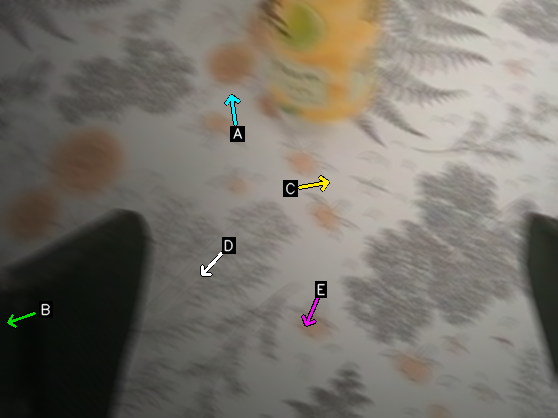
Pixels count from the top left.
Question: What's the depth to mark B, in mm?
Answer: Approx. 95 mm.

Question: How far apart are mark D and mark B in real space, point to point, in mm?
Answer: Approx. 269 mm.

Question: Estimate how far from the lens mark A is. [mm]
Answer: Approx. 397 mm.

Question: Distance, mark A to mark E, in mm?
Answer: Approx. 146 mm.

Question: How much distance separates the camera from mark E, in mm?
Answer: Approx. 356 mm.

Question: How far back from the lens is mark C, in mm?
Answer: Approx. 380 mm.

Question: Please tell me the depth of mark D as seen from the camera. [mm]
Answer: Approx. 364 mm.

